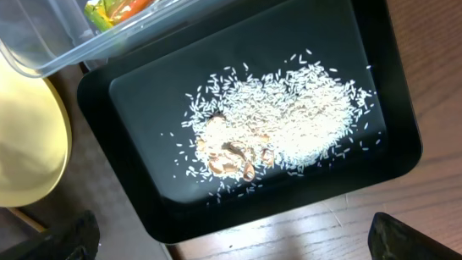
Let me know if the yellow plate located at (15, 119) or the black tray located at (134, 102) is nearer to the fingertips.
black tray
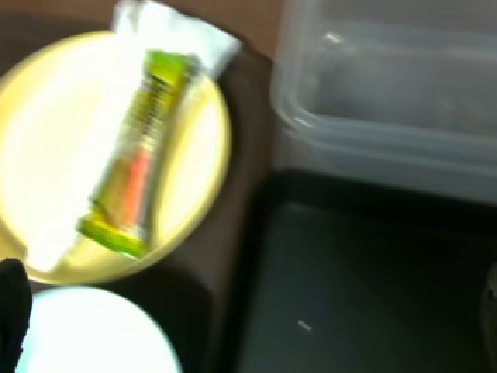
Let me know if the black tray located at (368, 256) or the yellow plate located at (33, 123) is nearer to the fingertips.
black tray
